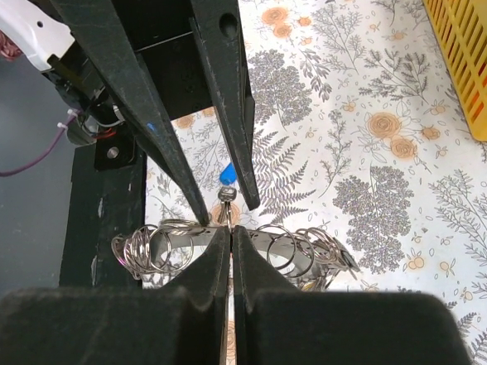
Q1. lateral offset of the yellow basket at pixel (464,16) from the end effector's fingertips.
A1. right: 24.9 cm

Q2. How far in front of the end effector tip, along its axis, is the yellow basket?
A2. 29.2 cm

